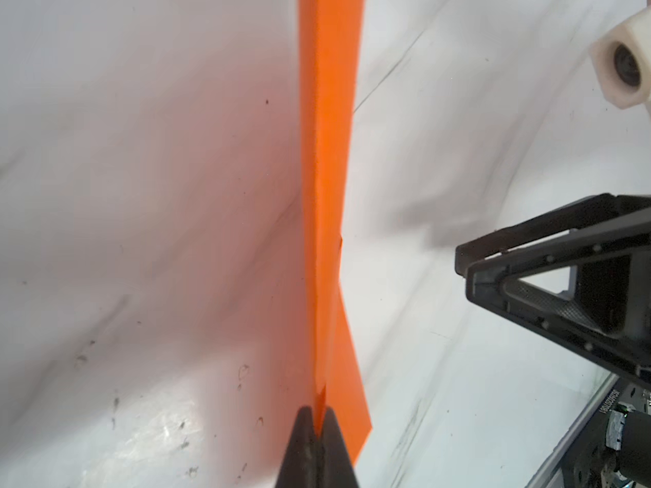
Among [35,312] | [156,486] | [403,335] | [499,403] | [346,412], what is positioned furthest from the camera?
[499,403]

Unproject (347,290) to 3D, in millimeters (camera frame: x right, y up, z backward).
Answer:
(11, -22, -177)

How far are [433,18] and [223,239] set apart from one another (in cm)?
18.2

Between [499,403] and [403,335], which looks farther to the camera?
[499,403]

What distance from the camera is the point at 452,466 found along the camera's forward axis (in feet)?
0.761

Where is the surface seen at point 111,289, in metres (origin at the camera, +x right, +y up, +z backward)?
(-0.074, -0.015, -0.118)

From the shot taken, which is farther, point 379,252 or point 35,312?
point 379,252

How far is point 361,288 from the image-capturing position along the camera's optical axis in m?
0.183

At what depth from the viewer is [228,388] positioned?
14.4 centimetres

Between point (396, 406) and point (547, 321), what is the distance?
0.094 metres

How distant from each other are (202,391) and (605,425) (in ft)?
1.344

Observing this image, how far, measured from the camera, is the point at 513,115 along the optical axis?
0.265 m

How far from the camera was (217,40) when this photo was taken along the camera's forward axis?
13.5 cm

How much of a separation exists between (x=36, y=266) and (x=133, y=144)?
48 millimetres

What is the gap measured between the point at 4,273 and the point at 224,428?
0.093 meters

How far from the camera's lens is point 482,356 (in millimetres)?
248

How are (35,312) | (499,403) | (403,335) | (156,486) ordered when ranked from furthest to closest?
(499,403) → (403,335) → (156,486) → (35,312)

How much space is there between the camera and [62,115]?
108mm

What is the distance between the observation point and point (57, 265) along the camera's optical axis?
0.358 ft

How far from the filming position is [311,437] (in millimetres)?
81

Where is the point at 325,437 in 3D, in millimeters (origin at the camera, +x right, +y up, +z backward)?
(0, -42, -81)

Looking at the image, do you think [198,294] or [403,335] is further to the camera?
[403,335]

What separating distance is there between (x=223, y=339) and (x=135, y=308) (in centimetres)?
3.6
